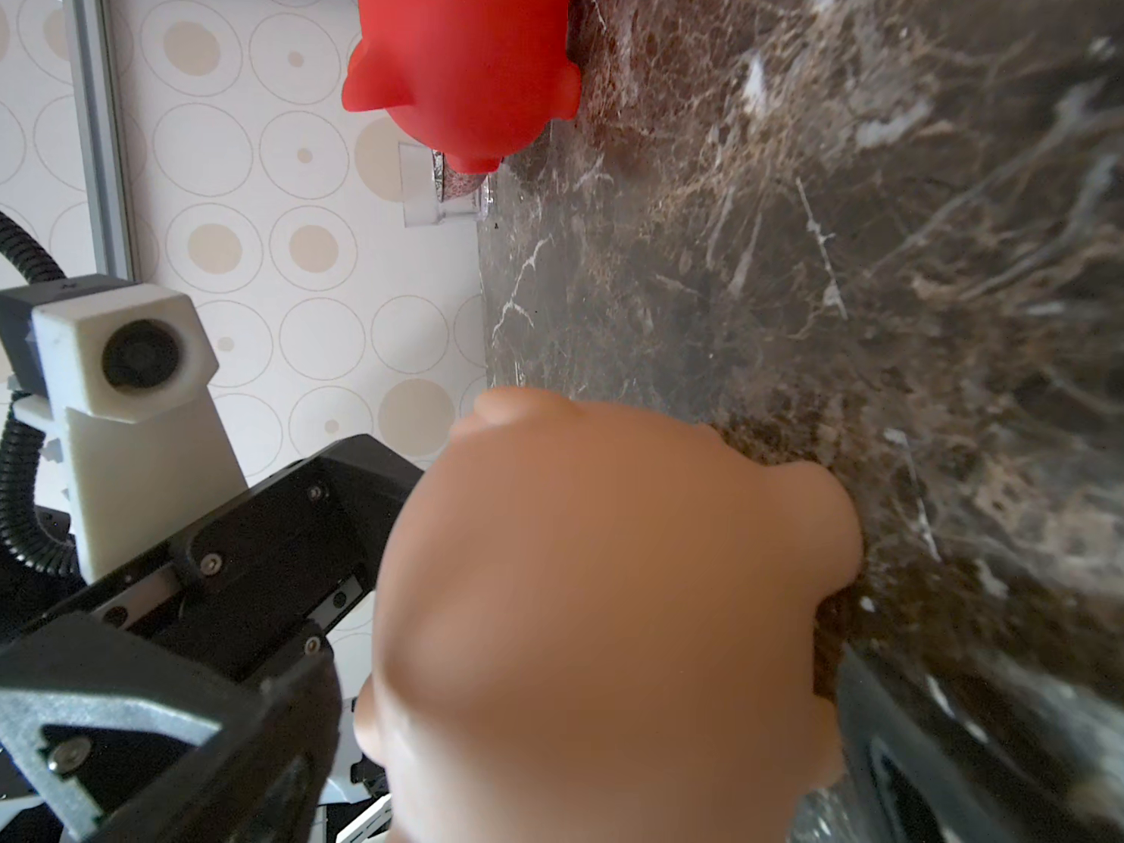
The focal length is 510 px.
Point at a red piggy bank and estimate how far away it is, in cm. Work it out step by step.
Position in the image: (469, 45)
Endpoints: (360, 40), (569, 58)
Size in the image = sqrt((569 - 360)**2 + (58 - 40)**2) = 210 px
True size ~ 9.8 cm
Distance = focal length * true size / size in the image = 510 * 9.8 / 210 = 23.8 cm
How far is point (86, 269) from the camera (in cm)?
61.1
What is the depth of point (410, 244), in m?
0.72
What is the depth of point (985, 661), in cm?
8.8
